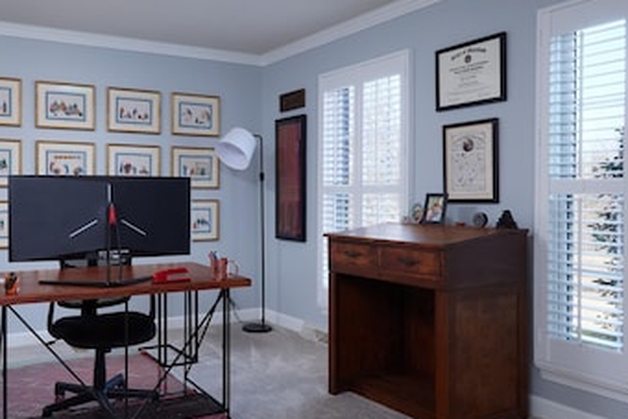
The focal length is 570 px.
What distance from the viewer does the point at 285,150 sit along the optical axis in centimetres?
528

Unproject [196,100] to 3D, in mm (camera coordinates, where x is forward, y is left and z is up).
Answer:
(5117, 1088, 1003)

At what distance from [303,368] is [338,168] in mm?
1590

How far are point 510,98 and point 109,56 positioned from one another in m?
3.12

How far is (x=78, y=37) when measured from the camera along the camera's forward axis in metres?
4.43

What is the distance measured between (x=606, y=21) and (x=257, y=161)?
3.16 m

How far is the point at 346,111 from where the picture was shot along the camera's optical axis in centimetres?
462

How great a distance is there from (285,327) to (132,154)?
2.09 m

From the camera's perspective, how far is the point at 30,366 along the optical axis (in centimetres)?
373

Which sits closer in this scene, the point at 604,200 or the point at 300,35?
the point at 604,200

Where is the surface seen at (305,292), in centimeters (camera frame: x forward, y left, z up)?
(503, 10, -72)

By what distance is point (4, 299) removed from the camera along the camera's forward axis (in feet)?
7.16

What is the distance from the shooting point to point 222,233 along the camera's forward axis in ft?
17.4

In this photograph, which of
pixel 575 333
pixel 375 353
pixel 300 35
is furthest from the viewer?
pixel 300 35

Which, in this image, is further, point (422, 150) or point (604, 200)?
point (422, 150)

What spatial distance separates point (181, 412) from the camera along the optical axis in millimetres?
3030

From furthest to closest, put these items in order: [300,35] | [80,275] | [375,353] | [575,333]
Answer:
[300,35], [375,353], [575,333], [80,275]

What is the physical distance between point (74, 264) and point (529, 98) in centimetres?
268

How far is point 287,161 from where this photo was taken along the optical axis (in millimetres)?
5247

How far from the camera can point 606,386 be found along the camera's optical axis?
3088 mm

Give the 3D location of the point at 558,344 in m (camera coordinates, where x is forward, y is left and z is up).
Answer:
(3.27, -1.24, -0.70)

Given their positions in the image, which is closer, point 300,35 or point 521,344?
point 521,344

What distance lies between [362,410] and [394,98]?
6.93ft
